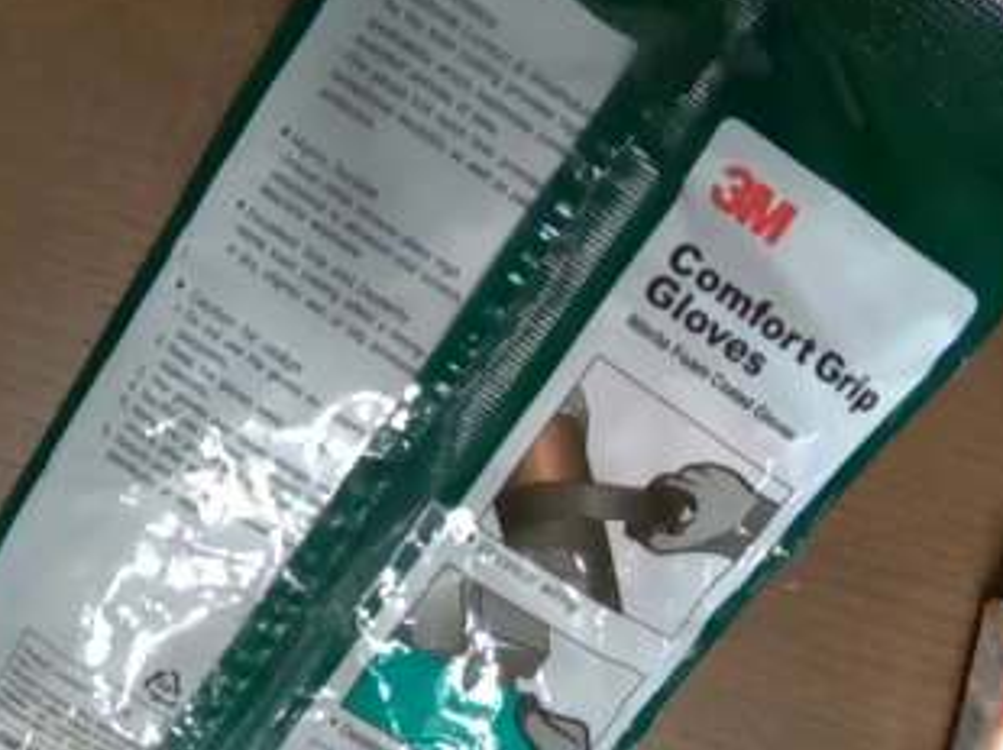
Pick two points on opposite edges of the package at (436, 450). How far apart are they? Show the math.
Real span: about 13.1 cm
Edge pixels: (172, 221), (687, 668)
Span in pixels = sqrt((687 - 172)^2 + (668 - 221)^2) = 682 px
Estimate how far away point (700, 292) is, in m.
0.184
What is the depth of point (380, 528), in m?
0.198
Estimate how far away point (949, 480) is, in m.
0.207
